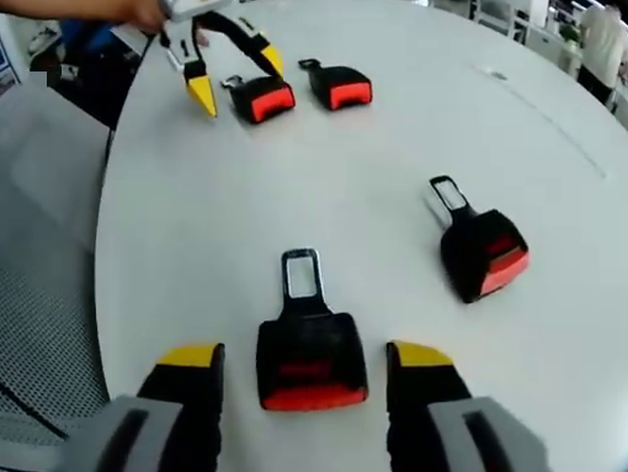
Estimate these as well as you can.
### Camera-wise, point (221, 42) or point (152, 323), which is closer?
Point (152, 323) is closer.

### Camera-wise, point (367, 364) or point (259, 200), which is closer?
Point (367, 364) is closer.

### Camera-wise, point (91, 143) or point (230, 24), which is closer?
Point (230, 24) is closer.

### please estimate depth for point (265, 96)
22.0 centimetres from the camera.

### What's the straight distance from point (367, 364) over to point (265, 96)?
23.4 centimetres or so.

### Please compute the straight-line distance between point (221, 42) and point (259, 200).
Close to 55.6 centimetres.

